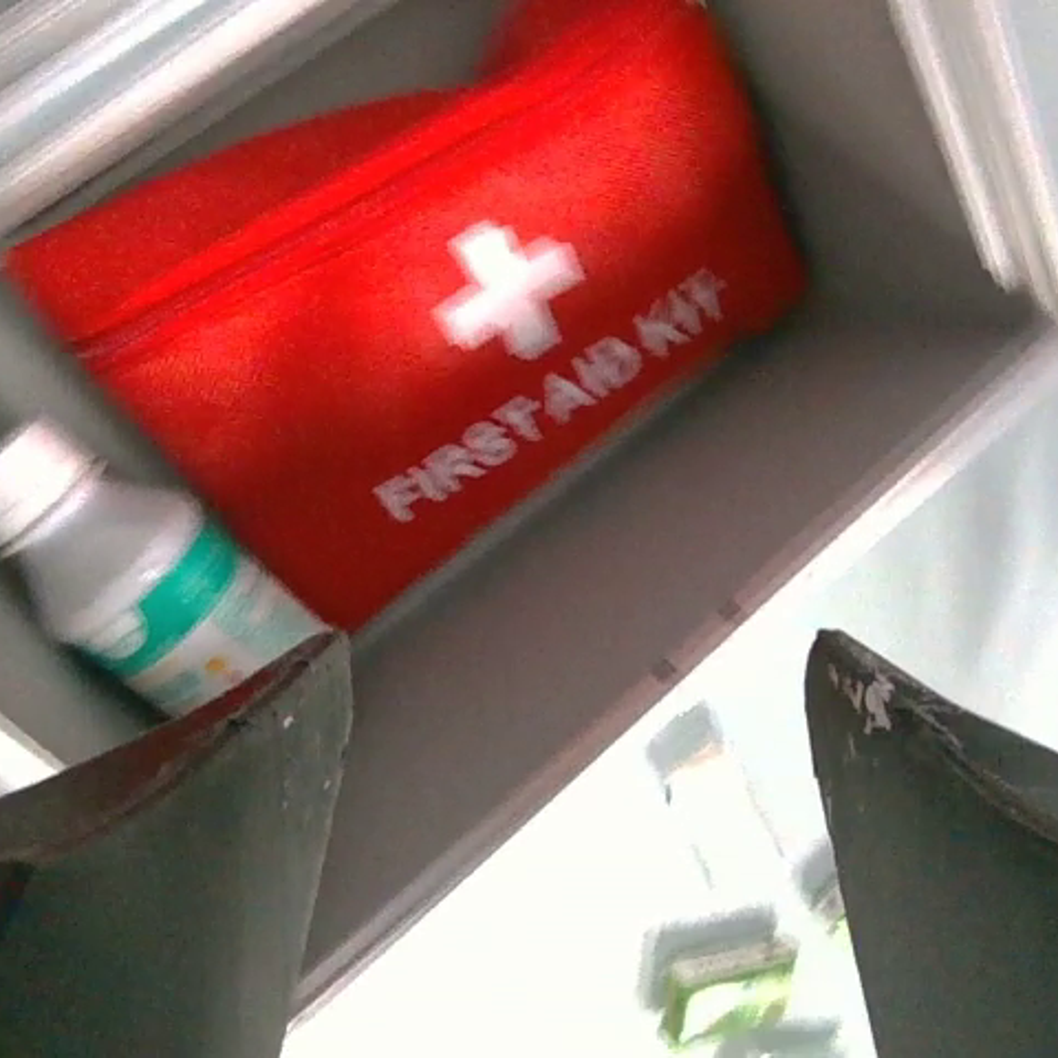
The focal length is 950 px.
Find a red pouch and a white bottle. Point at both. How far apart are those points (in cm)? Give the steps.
Red pouch: at (375, 307), depth ~ 23.1 cm
White bottle: at (148, 585), depth ~ 22.7 cm
Offset across the image ~ 8.6 cm
Depth offset = 23.1 - 22.7 = 0.4 cm
Distance = sqrt(offset across the image**2 + depth offset**2) = sqrt(8.6**2 + 0.4**2) = 8.6 cm
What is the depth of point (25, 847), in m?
0.07
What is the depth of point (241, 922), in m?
0.10
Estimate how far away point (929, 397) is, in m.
0.23
